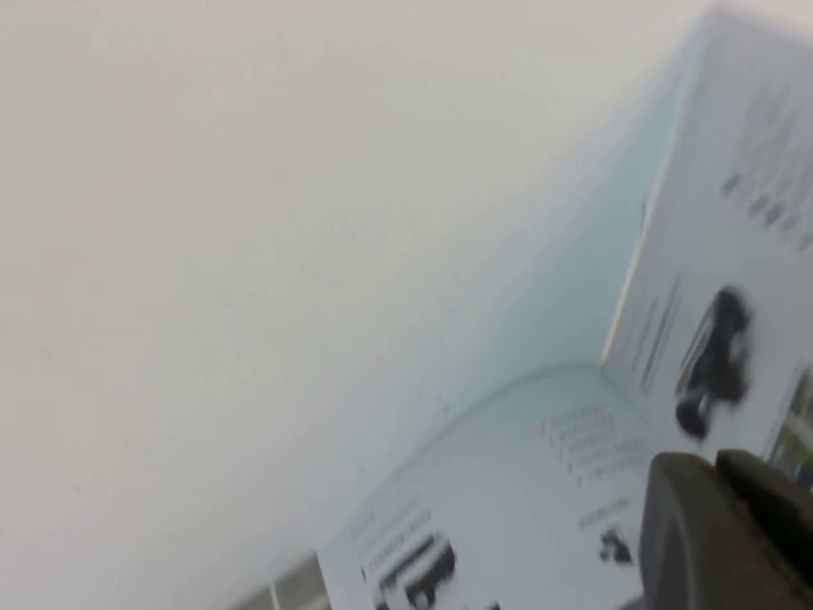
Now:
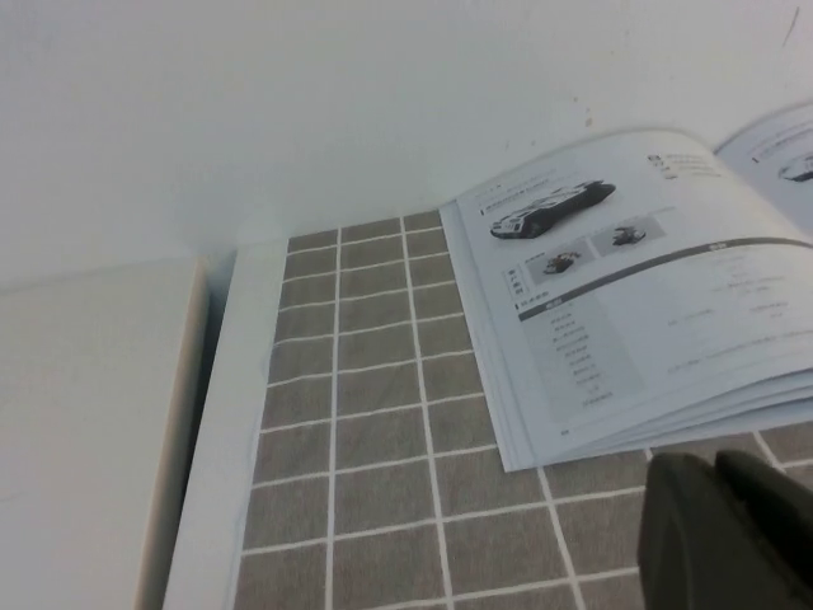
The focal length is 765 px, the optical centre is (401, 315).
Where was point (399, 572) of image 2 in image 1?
out of view
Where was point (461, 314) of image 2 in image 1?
out of view
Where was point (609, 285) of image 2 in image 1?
out of view
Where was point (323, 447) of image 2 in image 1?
out of view
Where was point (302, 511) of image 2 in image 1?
out of view
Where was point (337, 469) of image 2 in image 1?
out of view
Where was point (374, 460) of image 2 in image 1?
out of view
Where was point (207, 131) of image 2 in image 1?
out of view
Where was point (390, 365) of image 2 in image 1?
out of view
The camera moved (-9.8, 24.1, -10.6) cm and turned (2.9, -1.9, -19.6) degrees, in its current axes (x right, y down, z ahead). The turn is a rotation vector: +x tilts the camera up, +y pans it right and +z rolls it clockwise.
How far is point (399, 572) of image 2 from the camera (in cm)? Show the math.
Match in image 1: out of view, so can't triangulate
Estimated depth ≈ 32.7 cm
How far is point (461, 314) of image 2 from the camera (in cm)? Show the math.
Match in image 1: out of view, so can't triangulate
Estimated depth ≈ 48.3 cm
